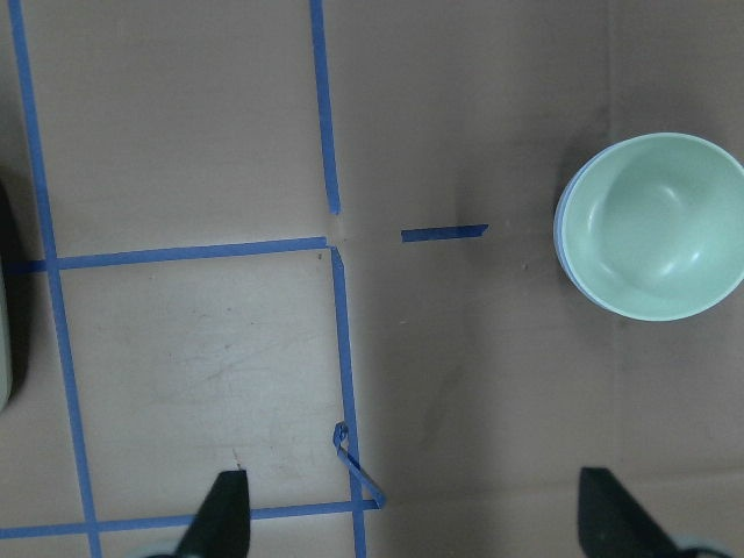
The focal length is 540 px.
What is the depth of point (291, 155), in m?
0.448
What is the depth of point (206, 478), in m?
0.482
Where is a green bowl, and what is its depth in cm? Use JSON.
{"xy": [656, 227], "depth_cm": 44.8}
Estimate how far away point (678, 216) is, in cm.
44.1
